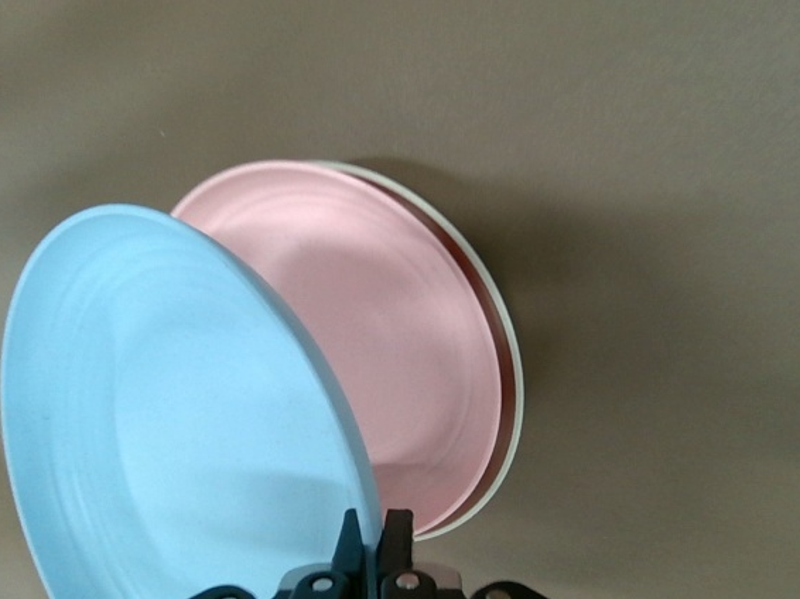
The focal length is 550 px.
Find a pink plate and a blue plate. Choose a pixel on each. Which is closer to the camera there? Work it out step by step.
Pink plate: pixel (397, 300), depth: about 24.6 cm
Blue plate: pixel (187, 458), depth: about 21.7 cm
Depths: 21.7 < 24.6
Closer: blue plate
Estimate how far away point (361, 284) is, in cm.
25.2
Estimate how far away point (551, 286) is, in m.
0.230
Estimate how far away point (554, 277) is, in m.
0.229
